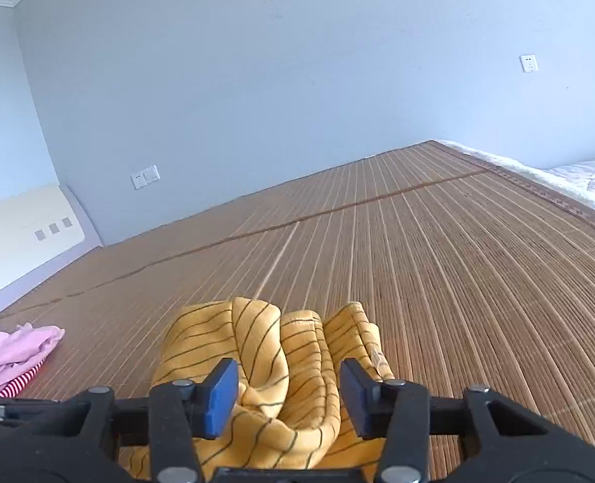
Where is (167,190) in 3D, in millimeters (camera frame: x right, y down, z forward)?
(-691, -282, 1947)

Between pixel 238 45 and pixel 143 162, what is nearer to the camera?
pixel 238 45

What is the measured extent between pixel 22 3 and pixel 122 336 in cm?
268.3

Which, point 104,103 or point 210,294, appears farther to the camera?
point 104,103

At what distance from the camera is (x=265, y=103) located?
1.74 m

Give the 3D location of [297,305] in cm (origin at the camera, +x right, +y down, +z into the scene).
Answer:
(0.0, 7.8, 46.0)

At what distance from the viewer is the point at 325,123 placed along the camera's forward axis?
1.73 m

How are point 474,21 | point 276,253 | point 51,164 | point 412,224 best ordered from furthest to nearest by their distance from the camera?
point 51,164
point 474,21
point 276,253
point 412,224

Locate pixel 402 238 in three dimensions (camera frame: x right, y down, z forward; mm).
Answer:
(157, -5, 553)

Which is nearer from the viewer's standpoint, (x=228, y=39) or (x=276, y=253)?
(x=276, y=253)

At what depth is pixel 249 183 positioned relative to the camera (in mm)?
1869

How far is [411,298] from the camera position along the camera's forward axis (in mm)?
383

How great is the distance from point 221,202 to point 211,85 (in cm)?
60.7

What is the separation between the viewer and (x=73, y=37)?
5.707 ft

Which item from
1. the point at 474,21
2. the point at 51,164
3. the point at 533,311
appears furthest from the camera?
the point at 51,164

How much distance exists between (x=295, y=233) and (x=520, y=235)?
1.546 ft

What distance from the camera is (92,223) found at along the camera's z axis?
2.07 m

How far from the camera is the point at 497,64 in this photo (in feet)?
4.94

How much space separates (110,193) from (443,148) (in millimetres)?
1757

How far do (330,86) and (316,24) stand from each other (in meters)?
0.32

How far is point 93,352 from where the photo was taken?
538 mm

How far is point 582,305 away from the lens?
0.26 m

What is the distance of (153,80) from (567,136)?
2.16 metres
